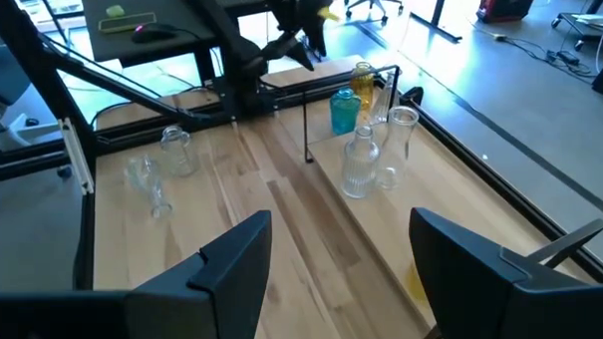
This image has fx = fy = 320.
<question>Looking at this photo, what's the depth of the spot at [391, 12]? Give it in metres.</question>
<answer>Around 3.574 m.</answer>
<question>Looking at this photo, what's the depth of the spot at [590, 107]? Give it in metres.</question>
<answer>Around 2.277 m.</answer>
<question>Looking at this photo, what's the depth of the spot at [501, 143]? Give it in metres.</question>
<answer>Around 2.013 m.</answer>
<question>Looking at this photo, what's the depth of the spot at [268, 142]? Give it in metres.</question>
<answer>Around 0.740 m.</answer>
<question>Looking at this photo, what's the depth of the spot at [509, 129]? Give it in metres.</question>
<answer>Around 2.118 m.</answer>
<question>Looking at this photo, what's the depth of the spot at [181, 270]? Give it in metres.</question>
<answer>Around 0.066 m.</answer>
